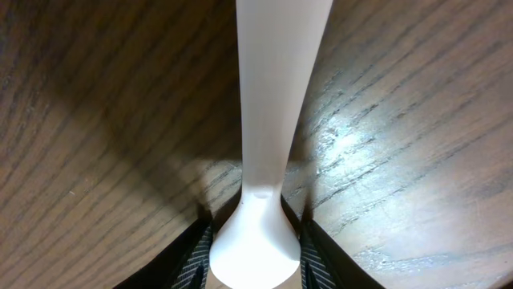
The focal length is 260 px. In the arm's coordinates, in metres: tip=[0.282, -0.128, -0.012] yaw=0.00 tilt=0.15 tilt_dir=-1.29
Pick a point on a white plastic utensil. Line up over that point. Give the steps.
White plastic utensil: at (272, 88)
Going straight down, the gripper lands at: (253, 239)
Error right in the image ~ 0.005 m
Error up in the image ~ 0.058 m
Image right, in the arm's axes = (cos(yaw), sin(yaw)) = (cos(0.00), sin(0.00)) = (1.000, 0.000)
Image up, in the arm's axes = (-sin(yaw), cos(yaw)) = (0.000, 1.000)
Move = error right * image right + error up * image up = 0.005 * (1.000, 0.000) + 0.058 * (0.000, 1.000) = (0.005, 0.058) m
New position = tip + move = (0.282, -0.128) + (0.005, 0.058) = (0.287, -0.070) m
Length of the move = sqrt(0.005**2 + 0.058**2) = 0.058 m
Lined up already (within 0.02 m)? 0.058 >= 0.02, so no
